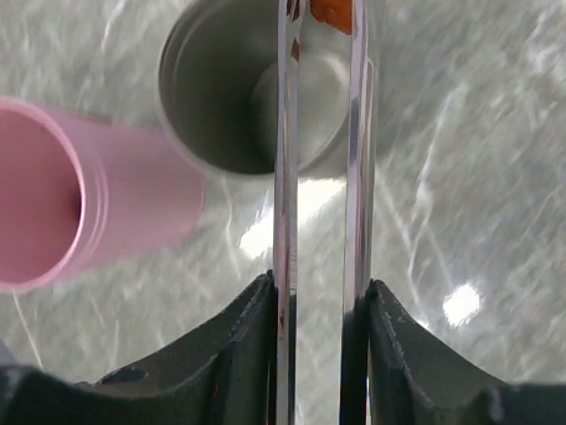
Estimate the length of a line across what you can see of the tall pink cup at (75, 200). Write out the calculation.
Real size ≈ 9.2 cm
Opposite edges: (75, 116), (75, 272)
Size in pixels = 272 - 116 = 156 px
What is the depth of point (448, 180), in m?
0.390
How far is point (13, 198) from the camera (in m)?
0.329
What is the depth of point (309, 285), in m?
0.414
